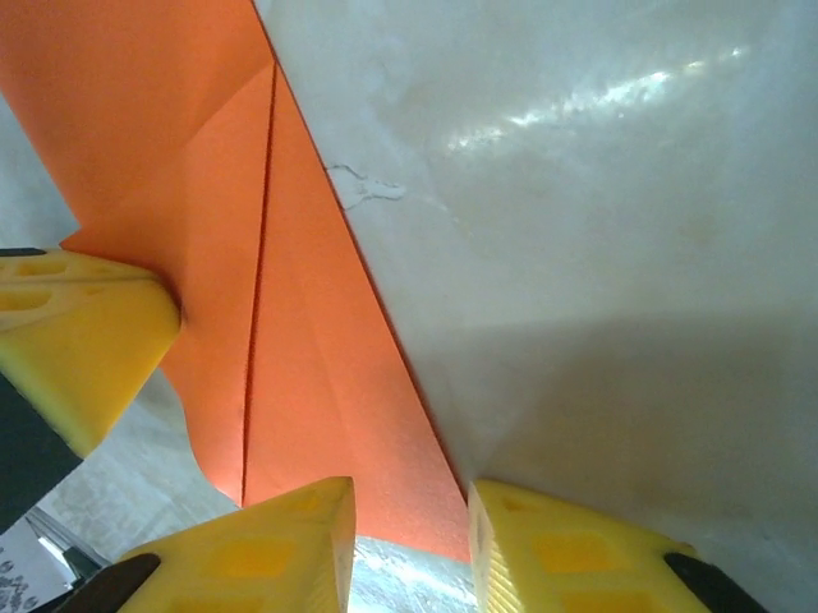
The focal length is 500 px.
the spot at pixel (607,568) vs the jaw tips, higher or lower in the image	Lower
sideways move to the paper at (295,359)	Left: 25 millimeters
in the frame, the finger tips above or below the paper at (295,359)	Below
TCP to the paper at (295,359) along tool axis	25 millimeters
